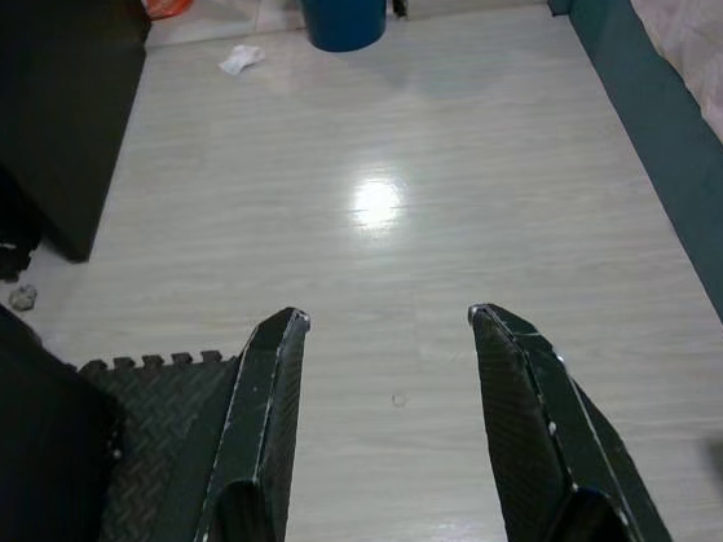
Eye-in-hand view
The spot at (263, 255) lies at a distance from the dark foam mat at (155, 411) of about 341 millimeters.
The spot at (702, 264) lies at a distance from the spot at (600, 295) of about 178 millimeters.
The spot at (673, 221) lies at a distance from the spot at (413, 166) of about 505 millimeters.
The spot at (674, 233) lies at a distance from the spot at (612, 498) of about 1065 millimeters.
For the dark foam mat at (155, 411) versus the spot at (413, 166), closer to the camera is the dark foam mat at (155, 411).
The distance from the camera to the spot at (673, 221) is 988 millimeters.
